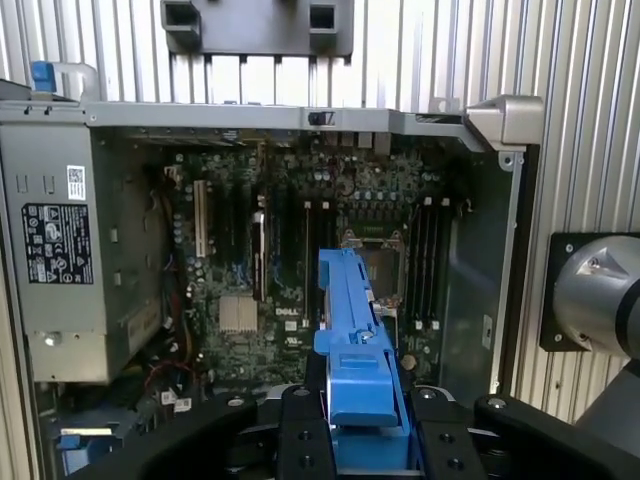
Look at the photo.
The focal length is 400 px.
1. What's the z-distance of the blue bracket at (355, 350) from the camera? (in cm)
Estimated at 13.2 cm.
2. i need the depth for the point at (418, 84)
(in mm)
Estimated at 459 mm.
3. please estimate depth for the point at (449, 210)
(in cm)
It's about 46.6 cm away.
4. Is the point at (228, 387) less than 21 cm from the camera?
no
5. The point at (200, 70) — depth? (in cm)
It's roughly 44.2 cm from the lens.
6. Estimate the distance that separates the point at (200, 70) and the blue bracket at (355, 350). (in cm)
It comes to 41.3 cm.
